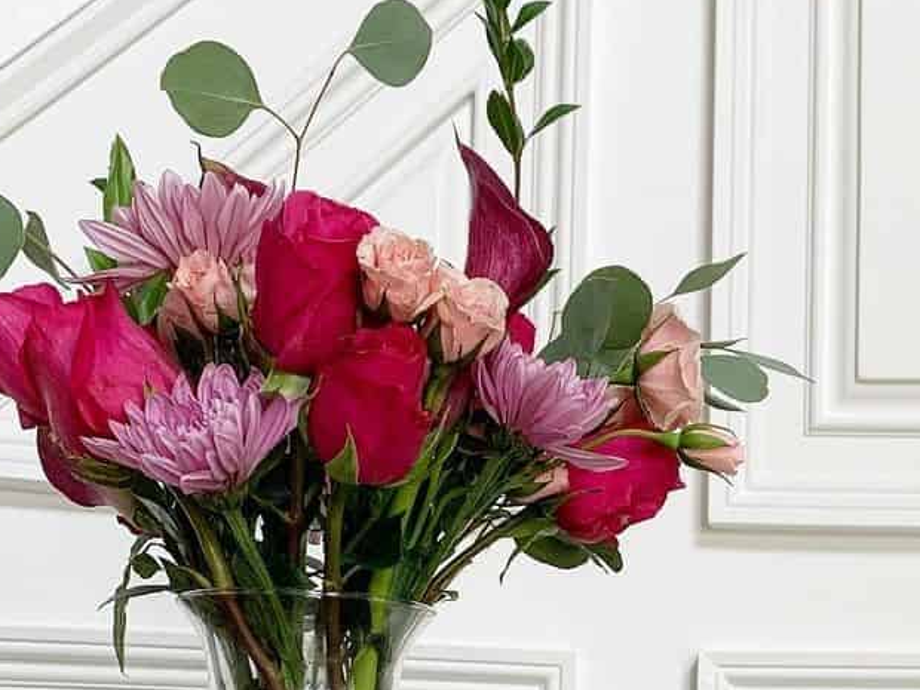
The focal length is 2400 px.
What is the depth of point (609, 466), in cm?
95.2
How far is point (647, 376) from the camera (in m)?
0.98
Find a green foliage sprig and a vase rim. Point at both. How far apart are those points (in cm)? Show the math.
Green foliage sprig: at (238, 94), depth ≈ 94.6 cm
Vase rim: at (310, 597), depth ≈ 94.8 cm
Difference across the image ≈ 20.0 cm
Depth difference = 94.8 - 94.6 = 0.2 cm
Straight-line distance = √(difference across the image² + depth difference²) = √(20.0² + 0.2²) = 20.0 cm
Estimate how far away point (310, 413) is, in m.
0.89
